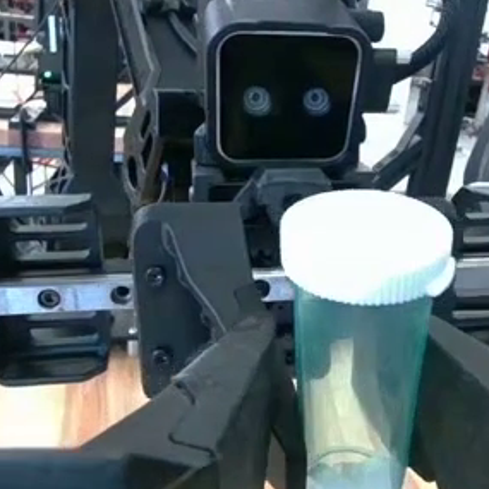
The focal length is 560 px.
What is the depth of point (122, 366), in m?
0.540
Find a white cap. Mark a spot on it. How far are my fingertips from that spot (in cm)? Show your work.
Where the fingertips would meet: pixel (353, 341), depth ≈ 11.0 cm
White cap: pixel (364, 239), depth ≈ 9.2 cm
Ahead = object depth - fingertip depth = 9.2 - 11.0 = -1.8 cm
Right of the fingertips ≈ 0.0 cm
Down from the fingertips ≈ -2.0 cm
Total distance = sqrt(ahead^2 + right^2 + down^2) = sqrt((-1.8)^2 + 0.0^2 + (-2.0)^2) = 2.7 cm
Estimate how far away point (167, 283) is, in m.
0.159
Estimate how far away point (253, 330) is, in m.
0.096
